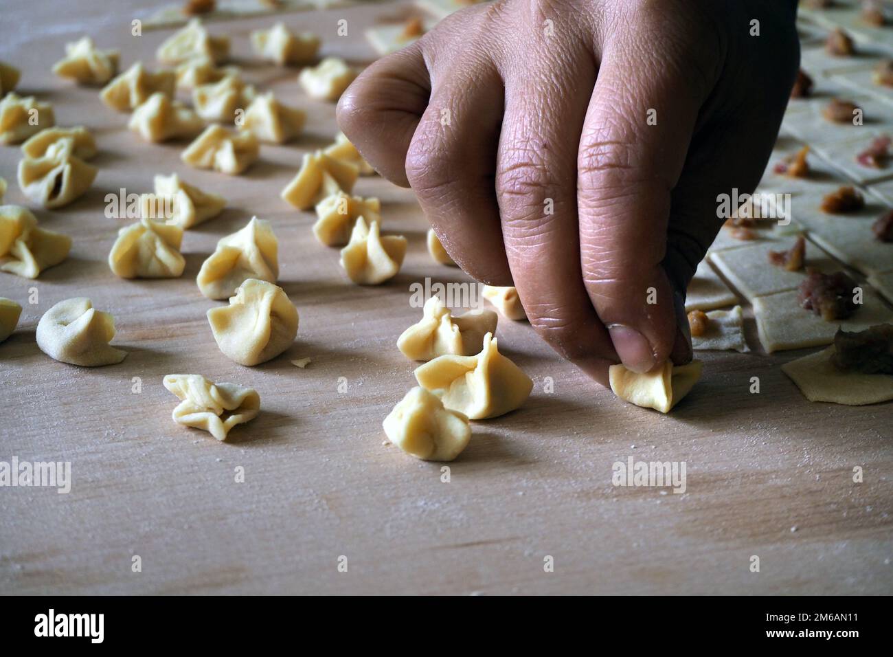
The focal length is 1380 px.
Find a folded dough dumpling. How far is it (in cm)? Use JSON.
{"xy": [477, 382], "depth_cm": 27.9}
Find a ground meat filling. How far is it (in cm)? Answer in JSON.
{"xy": [828, 295], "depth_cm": 30.3}
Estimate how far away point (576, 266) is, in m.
0.266
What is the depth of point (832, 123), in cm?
38.4
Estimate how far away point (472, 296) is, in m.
0.318
